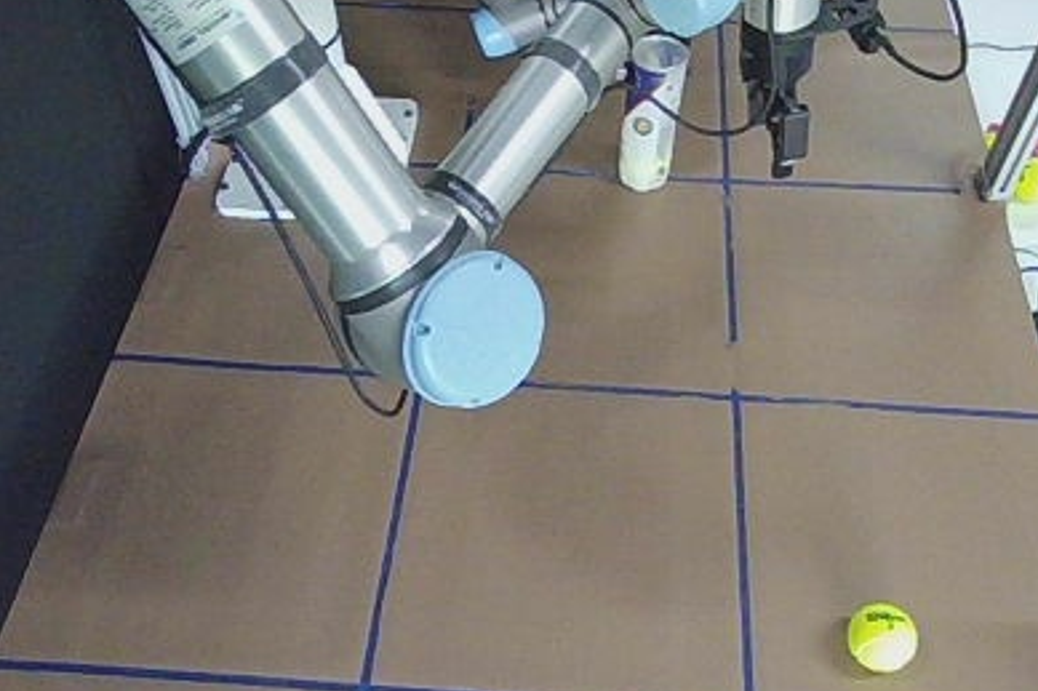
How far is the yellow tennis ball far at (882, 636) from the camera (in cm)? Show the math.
Endpoints: (847, 636), (916, 636)
Actual size ≈ 6.8 cm
Size in the image = 916 - 847 = 69 px
Focal length ≈ 990 px
Depth = focal length · actual size / size in the image = 990 · 6.8 / 69 = 97.6 cm
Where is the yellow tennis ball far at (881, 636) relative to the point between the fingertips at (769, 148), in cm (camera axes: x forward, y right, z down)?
-10.9, 8.9, 52.3
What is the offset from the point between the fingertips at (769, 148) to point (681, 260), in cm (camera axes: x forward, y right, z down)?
26.6, -6.3, 8.4
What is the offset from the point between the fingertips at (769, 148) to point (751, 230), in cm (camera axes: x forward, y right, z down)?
29.4, 3.9, 3.8
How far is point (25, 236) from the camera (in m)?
1.20
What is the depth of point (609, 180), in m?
1.46
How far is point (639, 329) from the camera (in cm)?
130.1
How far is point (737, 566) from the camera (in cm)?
110.2
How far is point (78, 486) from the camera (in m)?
1.15
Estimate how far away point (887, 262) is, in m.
1.37
